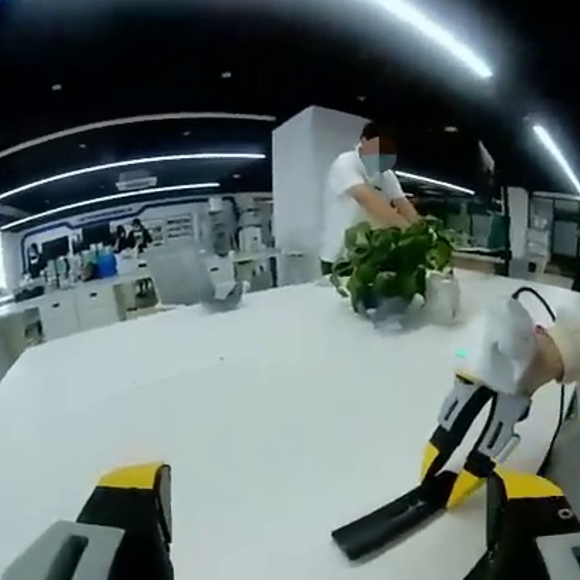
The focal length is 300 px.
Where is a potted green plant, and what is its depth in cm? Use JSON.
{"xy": [384, 267], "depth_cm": 80.2}
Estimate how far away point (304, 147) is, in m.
2.593
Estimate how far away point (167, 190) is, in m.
4.206
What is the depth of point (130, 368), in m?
0.562
